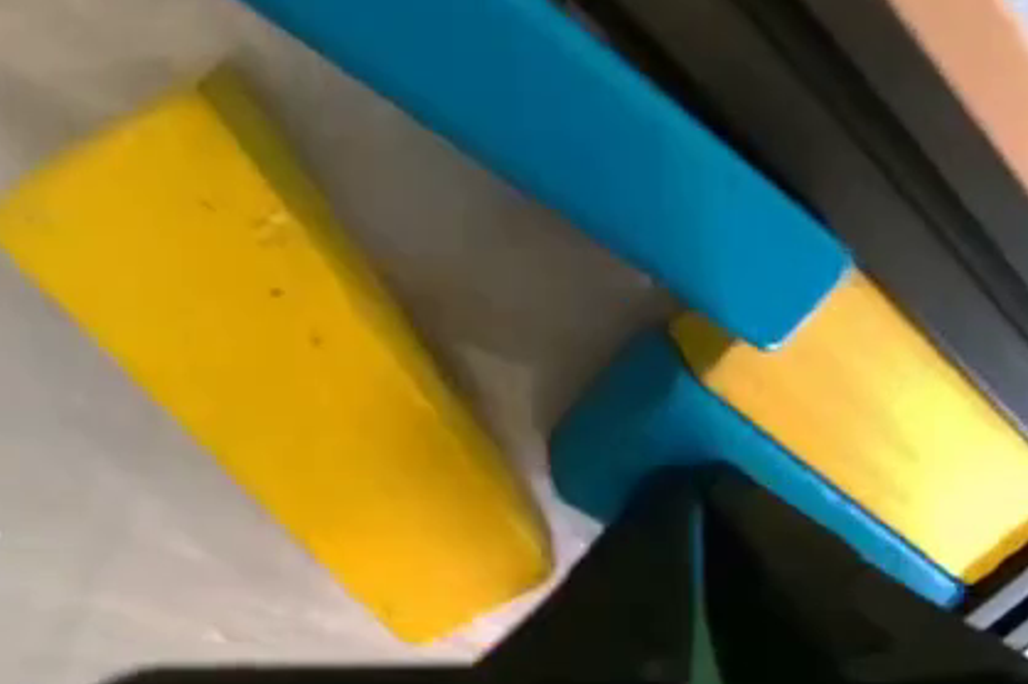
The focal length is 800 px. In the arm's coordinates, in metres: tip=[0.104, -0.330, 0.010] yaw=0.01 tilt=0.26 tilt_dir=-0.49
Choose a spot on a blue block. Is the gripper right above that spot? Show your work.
Blue block: pixel (648, 436)
Spot straight below the gripper: (652, 448)
Error right in the image ≈ -0.007 m
Error up in the image ≈ 0.016 m
Image right, in the arm's axes = (cos(yaw), sin(yaw)) = (cos(0.01), sin(0.01)) = (1.000, 0.010)
Image up, in the arm's axes = (-sin(yaw), cos(yaw)) = (-0.010, 1.000)
Move = error right × image right + error up × image up = -0.007 × (1.000, 0.010) + 0.016 × (-0.010, 1.000) = (-0.007, 0.016) m
Goal = tip + move = (0.104, -0.330) + (-0.007, 0.016) = (0.097, -0.314) m
Distance to move = √((-0.007)² + 0.016²) = 0.017 m
Lined up (within 0.02 m)? 0.017 < 0.02, so yes
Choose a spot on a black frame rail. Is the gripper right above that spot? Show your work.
Black frame rail: pixel (980, 257)
Spot straight below the gripper: (652, 448)
Error right in the image ≈ 0.034 m
Error up in the image ≈ 0.036 m
Image right, in the arm's axes = (cos(yaw), sin(yaw)) = (cos(0.01), sin(0.01)) = (1.000, 0.010)
Image up, in the arm's axes = (-sin(yaw), cos(yaw)) = (-0.010, 1.000)
Move = error right × image right + error up × image up = 0.034 × (1.000, 0.010) + 0.036 × (-0.010, 1.000) = (0.034, 0.036) m
Goal = tip + move = (0.104, -0.330) + (0.034, 0.036) = (0.138, -0.294) m
Distance to move = √(0.034² + 0.036²) = 0.050 m
Lined up (within 0.02 m)? 0.050 ≥ 0.02, so no
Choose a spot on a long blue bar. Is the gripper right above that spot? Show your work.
Long blue bar: pixel (539, 116)
Spot straight below the gripper: (652, 448)
Error right in the image ≈ -0.019 m
Error up in the image ≈ 0.055 m
Image right, in the arm's axes = (cos(yaw), sin(yaw)) = (cos(0.01), sin(0.01)) = (1.000, 0.010)
Image up, in the arm's axes = (-sin(yaw), cos(yaw)) = (-0.010, 1.000)
Move = error right × image right + error up × image up = -0.019 × (1.000, 0.010) + 0.055 × (-0.010, 1.000) = (-0.020, 0.055) m
Goal = tip + move = (0.104, -0.330) + (-0.020, 0.055) = (0.084, -0.275) m
Distance to move = √((-0.020)² + 0.055²) = 0.059 m
Lined up (within 0.02 m)? 0.059 ≥ 0.02, so no
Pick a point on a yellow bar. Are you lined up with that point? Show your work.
Yellow bar: pixel (279, 362)
Spot straight below the gripper: (652, 448)
Error right in the image ≈ -0.048 m
Error up in the image ≈ 0.028 m
Image right, in the arm's axes = (cos(yaw), sin(yaw)) = (cos(0.01), sin(0.01)) = (1.000, 0.010)
Image up, in the arm's axes = (-sin(yaw), cos(yaw)) = (-0.010, 1.000)
Move = error right × image right + error up × image up = -0.048 × (1.000, 0.010) + 0.028 × (-0.010, 1.000) = (-0.048, 0.028) m
Goal = tip + move = (0.104, -0.330) + (-0.048, 0.028) = (0.056, -0.302) m
Distance to move = √((-0.048)² + 0.028²) = 0.056 m
Lined up (within 0.02 m)? 0.056 ≥ 0.02, so no
